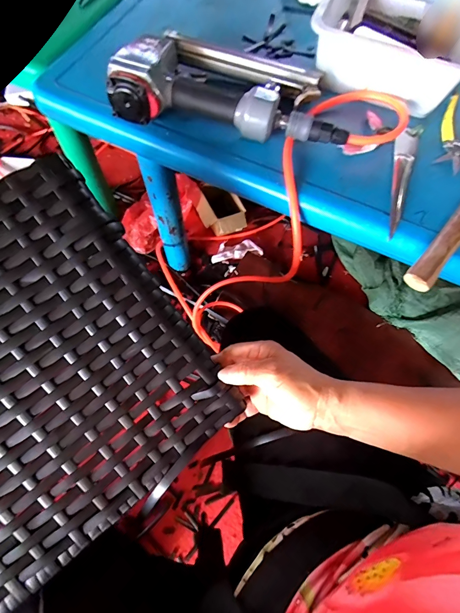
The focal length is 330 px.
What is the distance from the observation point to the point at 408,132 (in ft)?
1.46

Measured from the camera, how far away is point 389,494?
0.952 feet

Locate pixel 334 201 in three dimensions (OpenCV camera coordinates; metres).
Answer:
(0.123, -0.123, 0.393)

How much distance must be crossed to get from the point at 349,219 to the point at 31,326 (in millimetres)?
343

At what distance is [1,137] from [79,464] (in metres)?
1.22

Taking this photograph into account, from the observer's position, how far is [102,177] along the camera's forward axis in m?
0.83

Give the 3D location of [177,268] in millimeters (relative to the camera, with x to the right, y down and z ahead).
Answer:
(-137, -99, 876)

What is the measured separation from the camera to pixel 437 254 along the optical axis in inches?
13.60

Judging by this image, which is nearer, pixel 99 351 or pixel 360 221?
pixel 99 351

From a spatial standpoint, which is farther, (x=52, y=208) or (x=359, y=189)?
(x=359, y=189)

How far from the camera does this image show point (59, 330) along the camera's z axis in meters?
0.28

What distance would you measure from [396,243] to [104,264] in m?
0.31

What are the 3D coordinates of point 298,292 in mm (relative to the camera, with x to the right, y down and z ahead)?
(178, -37, 862)

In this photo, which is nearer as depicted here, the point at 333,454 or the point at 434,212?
the point at 333,454

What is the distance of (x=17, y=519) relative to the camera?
0.27 metres

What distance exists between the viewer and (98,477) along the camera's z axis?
0.29 metres

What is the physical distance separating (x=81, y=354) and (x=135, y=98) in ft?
0.96

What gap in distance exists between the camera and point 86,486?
0.29 metres

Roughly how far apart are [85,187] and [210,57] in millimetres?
289

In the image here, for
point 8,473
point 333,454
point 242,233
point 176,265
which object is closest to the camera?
point 8,473

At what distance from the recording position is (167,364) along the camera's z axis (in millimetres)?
306

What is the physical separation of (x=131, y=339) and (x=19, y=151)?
1085 mm

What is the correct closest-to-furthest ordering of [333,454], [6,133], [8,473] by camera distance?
[8,473]
[333,454]
[6,133]
